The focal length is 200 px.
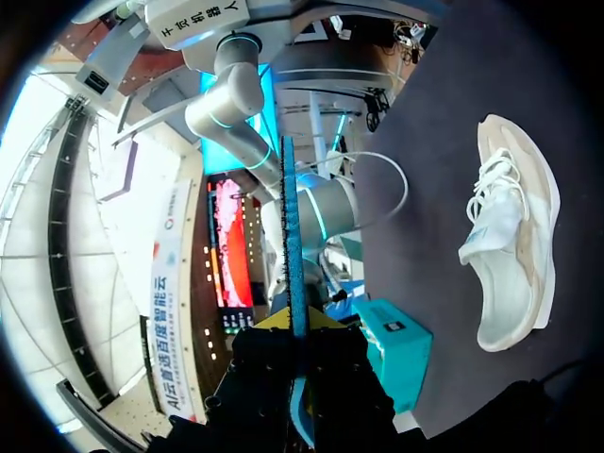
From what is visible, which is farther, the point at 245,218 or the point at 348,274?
the point at 245,218

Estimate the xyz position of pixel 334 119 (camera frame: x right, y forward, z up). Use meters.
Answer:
(0.636, 3.224, 2.056)

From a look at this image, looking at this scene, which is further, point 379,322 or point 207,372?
point 207,372

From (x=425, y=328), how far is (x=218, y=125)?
719mm

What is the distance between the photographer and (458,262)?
0.30 meters

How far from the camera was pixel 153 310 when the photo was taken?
425.3 cm

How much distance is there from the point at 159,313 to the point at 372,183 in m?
6.07

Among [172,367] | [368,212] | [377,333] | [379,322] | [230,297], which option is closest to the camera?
[377,333]

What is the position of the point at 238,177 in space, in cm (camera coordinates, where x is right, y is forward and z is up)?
(-192.8, 590.0, 167.2)

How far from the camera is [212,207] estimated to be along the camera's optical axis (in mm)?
6007

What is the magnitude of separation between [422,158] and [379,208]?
1.148 ft

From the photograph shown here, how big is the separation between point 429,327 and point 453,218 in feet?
0.93

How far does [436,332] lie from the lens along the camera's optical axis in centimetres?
35.7

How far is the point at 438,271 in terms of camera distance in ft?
1.23

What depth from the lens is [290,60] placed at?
1307mm

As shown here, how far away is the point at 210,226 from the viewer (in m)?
5.97

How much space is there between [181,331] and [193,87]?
558.9cm

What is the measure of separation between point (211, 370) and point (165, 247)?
413.3 centimetres

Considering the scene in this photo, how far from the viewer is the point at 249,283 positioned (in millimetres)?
6463

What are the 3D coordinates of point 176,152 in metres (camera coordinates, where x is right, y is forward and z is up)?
(-3.394, 4.449, 2.179)

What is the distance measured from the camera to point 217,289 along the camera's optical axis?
609.8 cm

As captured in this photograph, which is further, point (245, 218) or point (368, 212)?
point (245, 218)

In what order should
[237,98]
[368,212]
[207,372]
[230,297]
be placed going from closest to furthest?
[237,98], [368,212], [207,372], [230,297]
